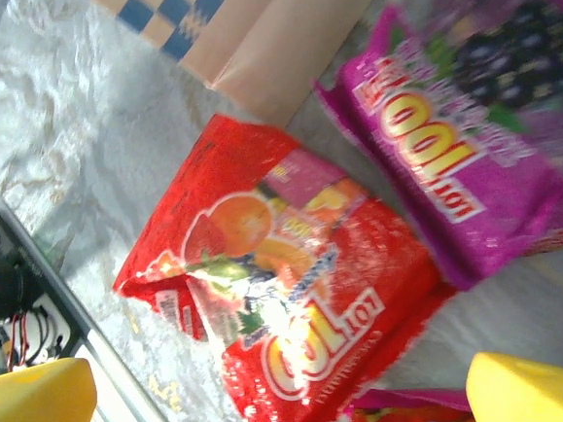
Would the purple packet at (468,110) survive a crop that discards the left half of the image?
yes
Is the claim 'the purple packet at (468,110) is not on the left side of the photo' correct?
yes
